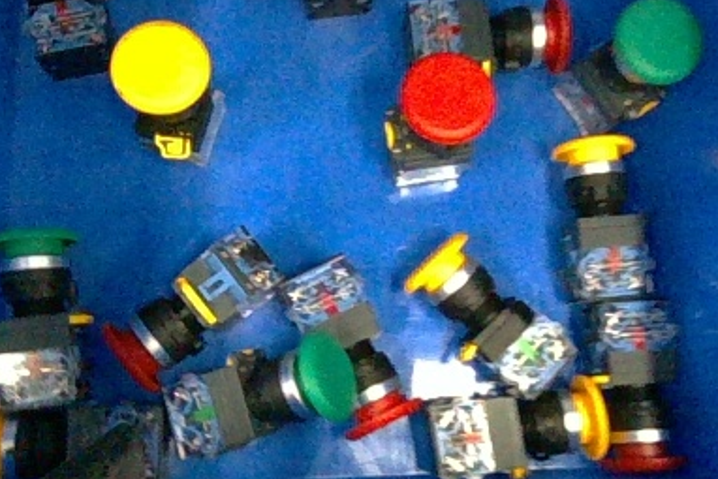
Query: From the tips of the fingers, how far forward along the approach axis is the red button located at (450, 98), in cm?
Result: Depth-wise, along the approach, the red button located at (450, 98) lies in front of the fingers by 21.9 centimeters.
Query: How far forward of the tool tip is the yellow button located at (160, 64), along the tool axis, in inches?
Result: The axial distance from the jaws to the yellow button located at (160, 64) is 8.7 inches.
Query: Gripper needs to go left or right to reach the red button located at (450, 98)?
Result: The red button located at (450, 98) is positioned to the gripper's right.
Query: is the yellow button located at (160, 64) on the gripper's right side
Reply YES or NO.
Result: NO
